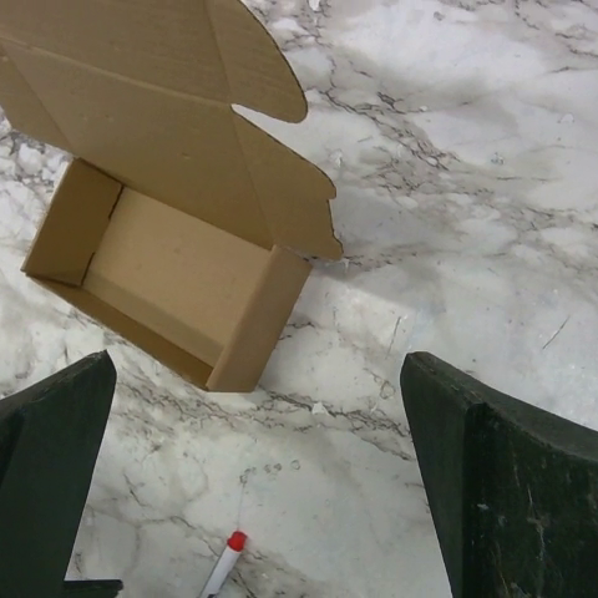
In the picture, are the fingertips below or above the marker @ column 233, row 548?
In the picture, the fingertips are above the marker @ column 233, row 548.

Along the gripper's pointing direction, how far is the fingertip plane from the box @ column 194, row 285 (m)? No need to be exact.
Roughly 0.15 m.

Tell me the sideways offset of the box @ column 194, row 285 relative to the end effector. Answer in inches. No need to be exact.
Approximately 2 in left.

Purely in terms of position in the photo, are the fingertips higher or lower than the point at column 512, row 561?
In the photo, the fingertips appear higher than the point at column 512, row 561.

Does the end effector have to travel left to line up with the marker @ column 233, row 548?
yes

